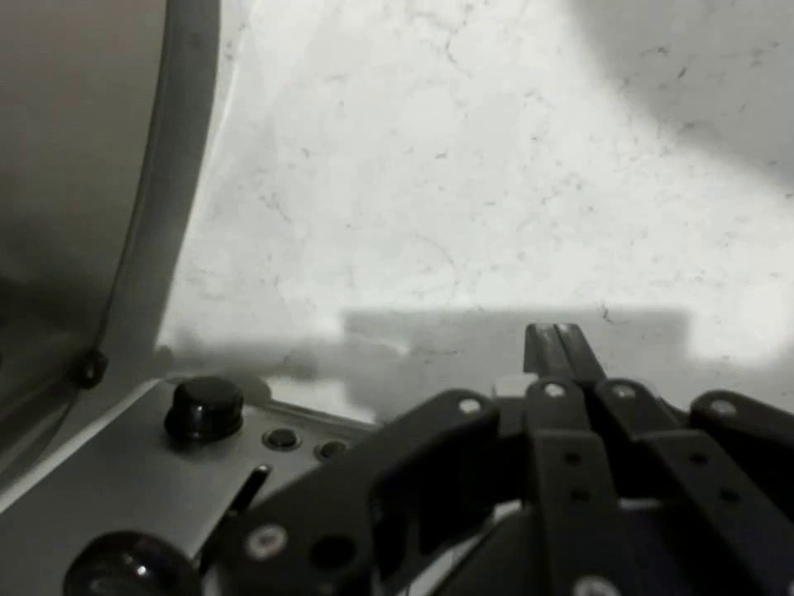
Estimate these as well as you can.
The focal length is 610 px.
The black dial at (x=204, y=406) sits 9 in from the camera.
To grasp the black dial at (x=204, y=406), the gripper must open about 1 in.
